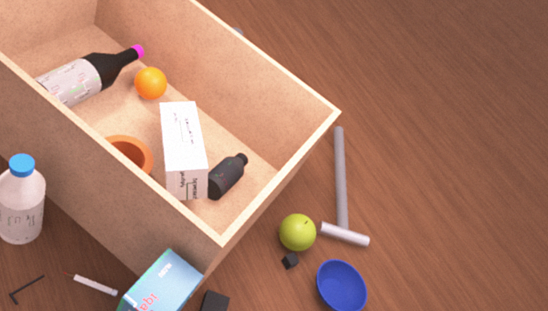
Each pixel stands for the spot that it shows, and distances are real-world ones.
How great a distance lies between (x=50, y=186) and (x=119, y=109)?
0.830ft

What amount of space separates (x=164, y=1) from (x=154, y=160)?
1.069 feet

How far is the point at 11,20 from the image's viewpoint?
848mm

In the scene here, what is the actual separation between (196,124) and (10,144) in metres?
0.314

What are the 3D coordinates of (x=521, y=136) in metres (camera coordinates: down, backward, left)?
(-0.065, -1.590, -0.830)

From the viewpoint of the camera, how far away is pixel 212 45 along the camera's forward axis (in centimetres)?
92.9

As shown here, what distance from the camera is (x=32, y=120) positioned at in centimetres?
66.1

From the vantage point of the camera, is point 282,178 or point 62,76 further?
point 62,76

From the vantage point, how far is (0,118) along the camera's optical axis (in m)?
0.706

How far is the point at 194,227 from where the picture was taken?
1.942 ft

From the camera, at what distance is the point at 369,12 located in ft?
5.648

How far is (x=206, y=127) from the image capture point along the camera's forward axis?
1010 mm

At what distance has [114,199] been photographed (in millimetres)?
658

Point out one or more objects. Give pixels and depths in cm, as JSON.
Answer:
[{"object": "bowl", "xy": [341, 287], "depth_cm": 89.2}, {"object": "pencil", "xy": [92, 284], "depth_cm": 69.6}, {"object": "bottle", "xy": [225, 175], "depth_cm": 87.9}]

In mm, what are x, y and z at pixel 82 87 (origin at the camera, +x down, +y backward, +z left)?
(-129, -857, 363)

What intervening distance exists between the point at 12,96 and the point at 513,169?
4.449 ft
